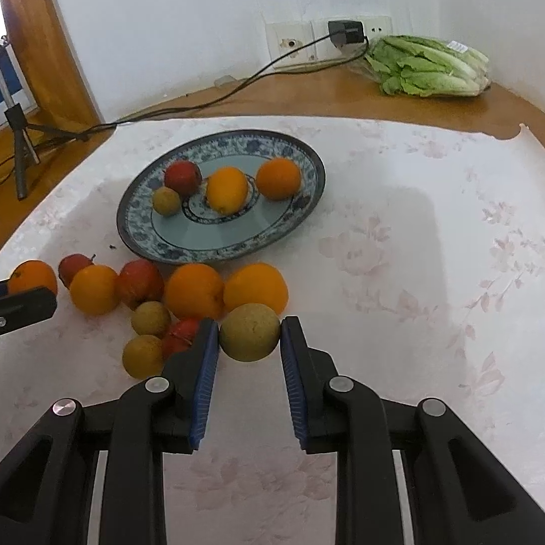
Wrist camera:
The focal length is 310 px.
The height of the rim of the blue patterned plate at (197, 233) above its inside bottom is 0.5 inches.
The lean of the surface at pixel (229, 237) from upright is 87°.
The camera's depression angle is 52°.
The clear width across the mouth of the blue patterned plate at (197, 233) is 6.4 inches.
